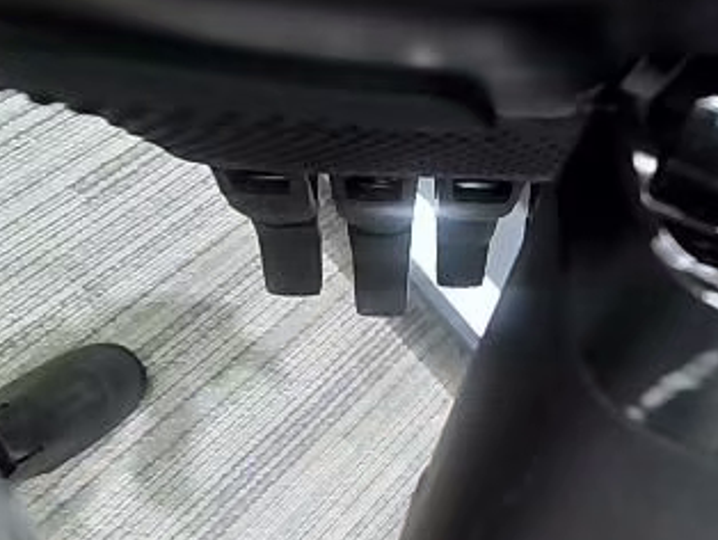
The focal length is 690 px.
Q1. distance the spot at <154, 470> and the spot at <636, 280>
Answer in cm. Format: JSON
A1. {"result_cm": 54.4}

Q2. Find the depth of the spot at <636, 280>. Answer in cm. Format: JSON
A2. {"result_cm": 5.4}

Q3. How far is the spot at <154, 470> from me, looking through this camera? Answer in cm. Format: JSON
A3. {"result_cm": 54.7}

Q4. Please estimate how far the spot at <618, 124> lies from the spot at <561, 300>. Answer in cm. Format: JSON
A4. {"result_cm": 1.7}

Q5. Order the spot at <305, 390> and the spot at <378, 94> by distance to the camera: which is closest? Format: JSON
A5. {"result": "spot at <378, 94>"}

